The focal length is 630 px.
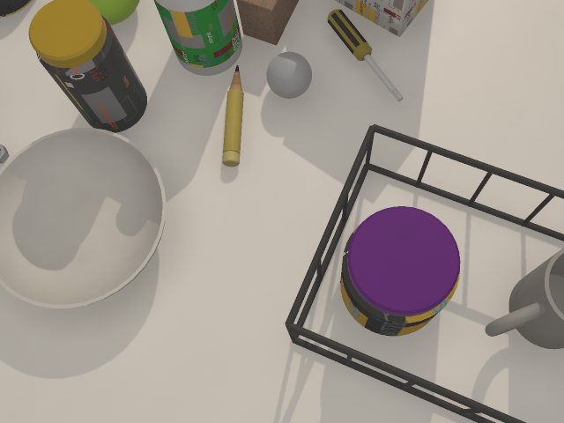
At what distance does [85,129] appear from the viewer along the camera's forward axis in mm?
557

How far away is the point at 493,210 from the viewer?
0.546m

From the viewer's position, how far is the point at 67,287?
0.542 meters

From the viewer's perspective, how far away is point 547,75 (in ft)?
1.942

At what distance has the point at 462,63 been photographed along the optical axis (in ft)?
1.976

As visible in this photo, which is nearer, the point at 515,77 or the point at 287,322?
the point at 287,322

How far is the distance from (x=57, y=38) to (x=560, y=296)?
456 mm

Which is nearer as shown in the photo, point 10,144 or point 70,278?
point 70,278

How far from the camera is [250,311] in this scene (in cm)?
53.9

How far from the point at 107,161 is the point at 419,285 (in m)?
0.308

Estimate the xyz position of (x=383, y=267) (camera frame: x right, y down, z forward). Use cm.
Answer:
(7.2, 4.0, 44.5)

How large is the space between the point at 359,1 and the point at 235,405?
1.286ft

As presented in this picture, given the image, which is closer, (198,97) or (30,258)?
(30,258)

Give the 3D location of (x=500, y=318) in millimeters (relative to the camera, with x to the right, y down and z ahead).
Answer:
(159, 78, 455)

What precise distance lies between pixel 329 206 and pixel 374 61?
0.149 meters

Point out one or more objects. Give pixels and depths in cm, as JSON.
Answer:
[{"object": "jar", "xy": [88, 63], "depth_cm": 49.6}, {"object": "marker", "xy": [233, 122], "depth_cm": 58.0}, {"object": "screwdriver", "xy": [358, 46], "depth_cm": 59.6}, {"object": "ball", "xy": [289, 75], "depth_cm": 56.5}]

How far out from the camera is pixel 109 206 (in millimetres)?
574

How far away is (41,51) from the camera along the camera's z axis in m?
0.483
